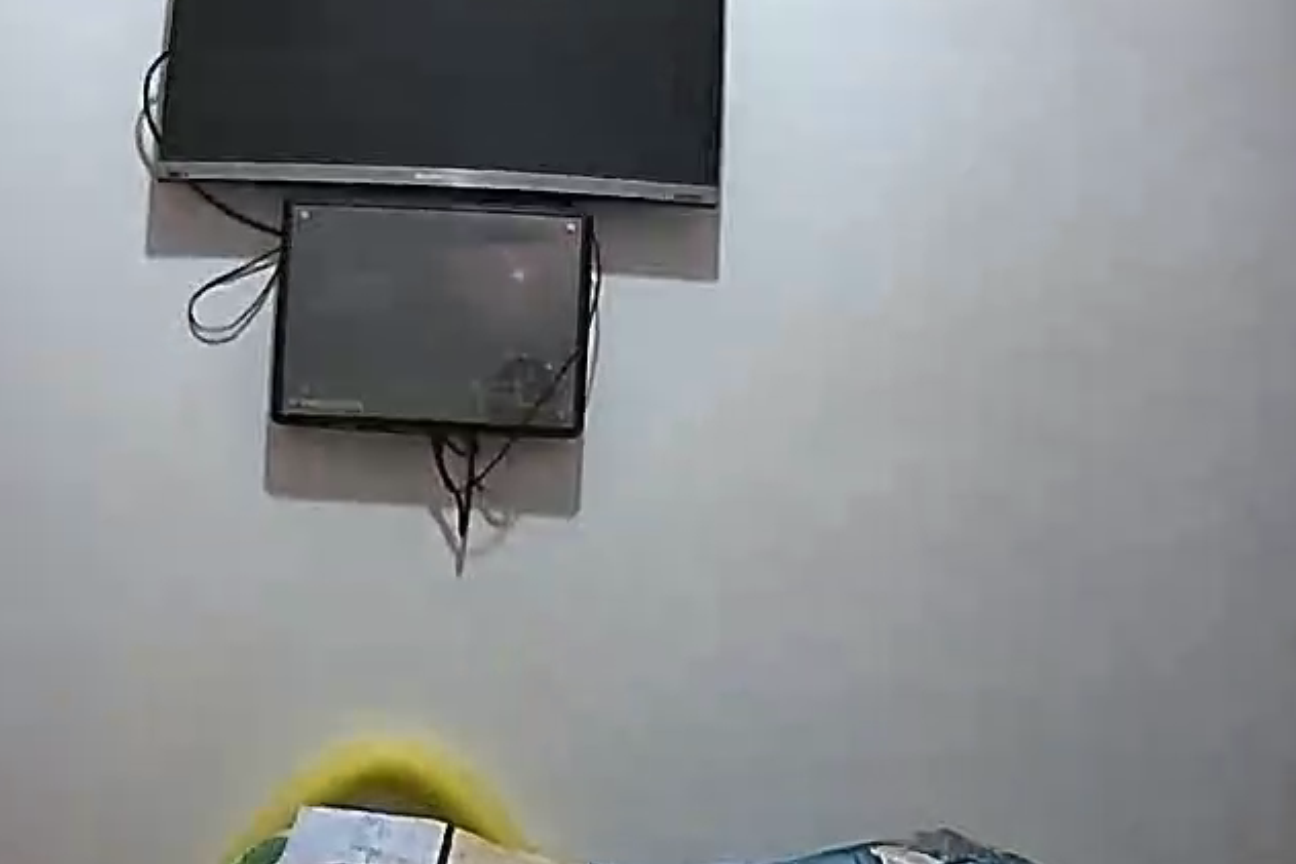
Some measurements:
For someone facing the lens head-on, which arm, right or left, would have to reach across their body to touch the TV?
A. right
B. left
B. left

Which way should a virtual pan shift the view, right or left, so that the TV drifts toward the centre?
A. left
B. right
A. left

